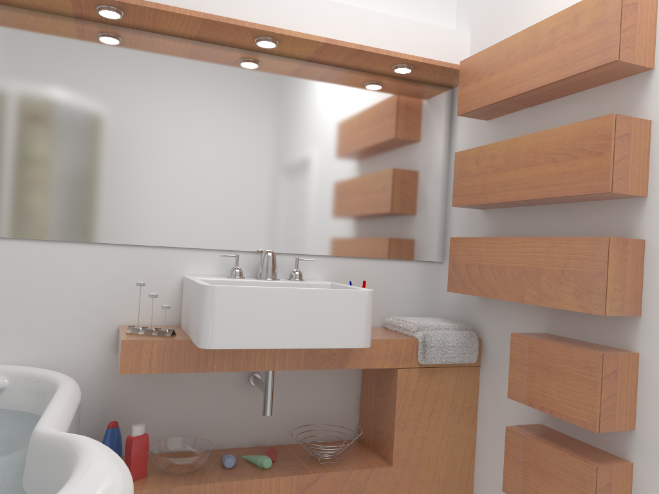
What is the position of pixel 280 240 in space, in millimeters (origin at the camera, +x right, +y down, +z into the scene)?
(-220, -28, 2583)

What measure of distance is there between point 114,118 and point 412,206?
1420mm

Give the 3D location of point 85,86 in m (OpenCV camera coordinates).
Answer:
(-0.97, -0.64, 2.28)

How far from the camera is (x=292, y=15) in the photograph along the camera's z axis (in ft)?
8.05

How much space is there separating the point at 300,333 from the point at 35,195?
1.17 meters

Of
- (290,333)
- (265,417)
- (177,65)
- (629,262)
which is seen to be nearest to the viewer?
(629,262)

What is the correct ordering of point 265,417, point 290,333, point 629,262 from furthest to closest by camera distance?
point 265,417, point 290,333, point 629,262

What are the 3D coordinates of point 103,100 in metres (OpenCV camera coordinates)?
(-0.91, -0.59, 2.30)

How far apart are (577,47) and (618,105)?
24cm

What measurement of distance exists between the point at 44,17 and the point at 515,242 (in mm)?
2013

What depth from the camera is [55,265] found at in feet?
7.40

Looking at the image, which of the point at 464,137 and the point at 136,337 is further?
the point at 464,137

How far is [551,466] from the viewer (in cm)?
192

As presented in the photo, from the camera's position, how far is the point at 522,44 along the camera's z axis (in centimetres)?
217

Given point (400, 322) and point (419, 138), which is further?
point (419, 138)

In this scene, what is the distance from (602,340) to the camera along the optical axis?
1953 mm

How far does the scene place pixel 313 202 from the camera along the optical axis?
2.64 m

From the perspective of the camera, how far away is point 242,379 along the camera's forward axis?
2.54 meters

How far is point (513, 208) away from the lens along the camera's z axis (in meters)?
2.41

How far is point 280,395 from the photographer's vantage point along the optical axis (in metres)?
2.60

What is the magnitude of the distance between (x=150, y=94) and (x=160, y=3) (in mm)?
355

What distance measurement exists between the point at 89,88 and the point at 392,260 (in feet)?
5.05

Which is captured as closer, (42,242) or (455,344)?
(42,242)
